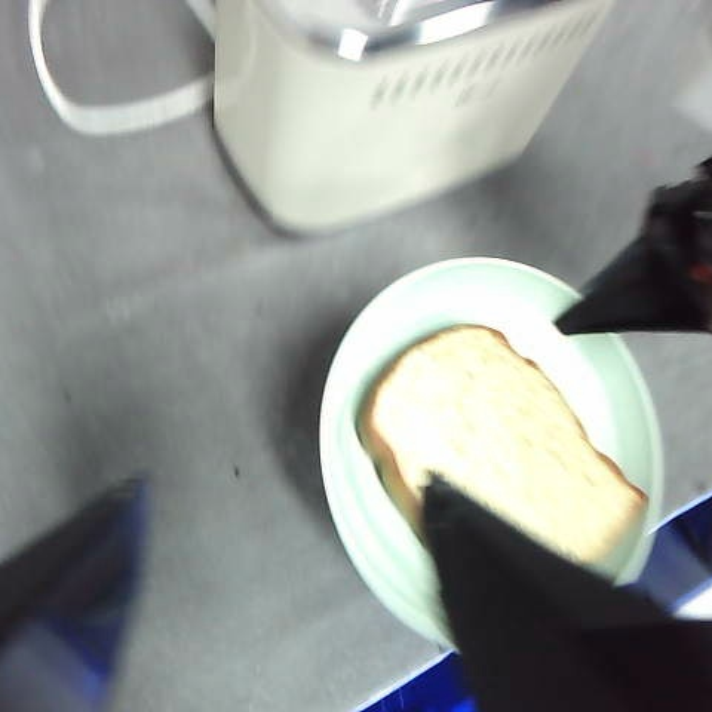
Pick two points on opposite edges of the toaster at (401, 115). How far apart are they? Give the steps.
Physical size ~ 24.2 cm
Edges: (214, 115), (543, 115)
Size in pixels = 543 - 214 = 329 px
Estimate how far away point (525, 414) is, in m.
0.349
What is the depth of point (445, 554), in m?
0.112
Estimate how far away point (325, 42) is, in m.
0.352
